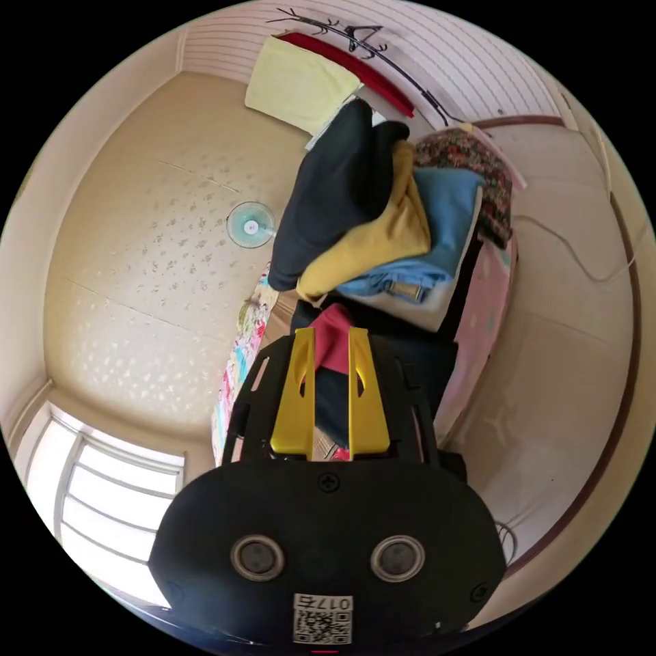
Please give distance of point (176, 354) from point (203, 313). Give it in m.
~0.54 m

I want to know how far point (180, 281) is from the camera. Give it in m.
~1.42 m

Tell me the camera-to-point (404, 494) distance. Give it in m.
~0.04 m

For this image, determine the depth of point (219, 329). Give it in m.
~1.74 m

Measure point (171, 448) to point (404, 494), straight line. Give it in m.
~2.83 m

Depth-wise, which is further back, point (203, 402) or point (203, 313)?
point (203, 402)

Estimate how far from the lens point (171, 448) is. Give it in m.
~1.61 m

